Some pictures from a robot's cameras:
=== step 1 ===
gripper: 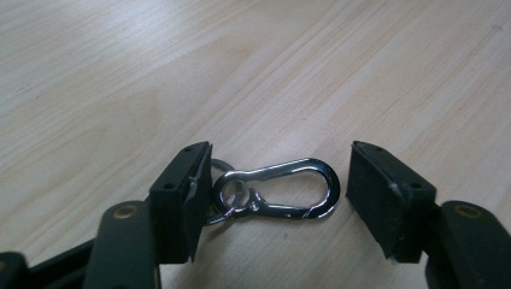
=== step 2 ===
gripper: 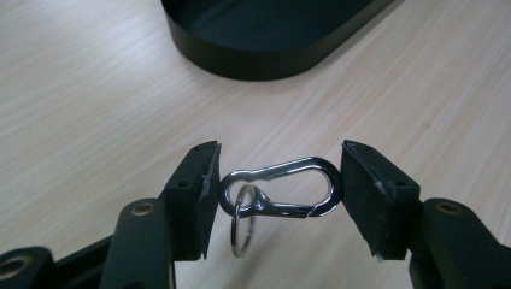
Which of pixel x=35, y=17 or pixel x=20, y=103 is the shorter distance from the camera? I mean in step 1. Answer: Pixel x=20, y=103 is the nearer one.
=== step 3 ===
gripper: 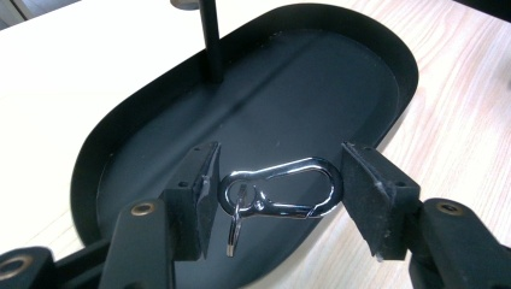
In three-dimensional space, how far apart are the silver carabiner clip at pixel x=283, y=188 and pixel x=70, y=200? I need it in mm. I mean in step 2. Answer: Around 127 millimetres.
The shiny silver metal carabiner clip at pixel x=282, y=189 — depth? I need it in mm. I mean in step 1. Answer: Roughly 111 millimetres.
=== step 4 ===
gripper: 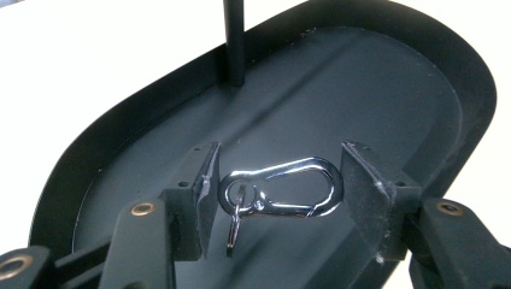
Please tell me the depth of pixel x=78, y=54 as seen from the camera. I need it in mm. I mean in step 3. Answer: Roughly 249 millimetres from the viewpoint.
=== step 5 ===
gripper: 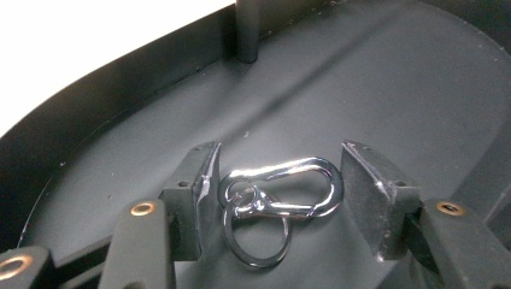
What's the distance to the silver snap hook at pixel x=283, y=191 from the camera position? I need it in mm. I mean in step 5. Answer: 100 millimetres from the camera.
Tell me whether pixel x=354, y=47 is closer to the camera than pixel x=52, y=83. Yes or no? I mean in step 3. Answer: No.
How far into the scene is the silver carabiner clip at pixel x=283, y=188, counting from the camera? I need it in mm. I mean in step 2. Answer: It's roughly 162 millimetres from the lens.
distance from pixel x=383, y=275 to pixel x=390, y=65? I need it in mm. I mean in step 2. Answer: ~163 millimetres
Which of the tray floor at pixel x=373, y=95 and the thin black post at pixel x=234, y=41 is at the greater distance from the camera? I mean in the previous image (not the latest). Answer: The tray floor lies farther out.
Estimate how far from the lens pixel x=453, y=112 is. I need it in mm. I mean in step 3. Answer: Approximately 238 millimetres.
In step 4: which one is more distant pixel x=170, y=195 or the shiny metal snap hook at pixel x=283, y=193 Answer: The shiny metal snap hook at pixel x=283, y=193 is further.
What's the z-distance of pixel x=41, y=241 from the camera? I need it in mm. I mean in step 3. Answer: It's 161 millimetres away.
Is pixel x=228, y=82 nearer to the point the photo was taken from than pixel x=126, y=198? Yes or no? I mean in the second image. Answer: No.
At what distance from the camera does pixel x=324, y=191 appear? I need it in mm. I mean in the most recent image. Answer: Maybe 100 millimetres.
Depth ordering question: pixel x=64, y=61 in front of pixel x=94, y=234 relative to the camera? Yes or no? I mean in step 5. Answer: No.
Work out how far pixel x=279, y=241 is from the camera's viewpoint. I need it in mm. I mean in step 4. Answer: Pixel x=279, y=241 sits about 139 millimetres away.
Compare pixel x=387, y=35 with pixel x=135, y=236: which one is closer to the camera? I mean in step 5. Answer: Pixel x=135, y=236, it seems.
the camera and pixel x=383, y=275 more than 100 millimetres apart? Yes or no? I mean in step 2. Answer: Yes.
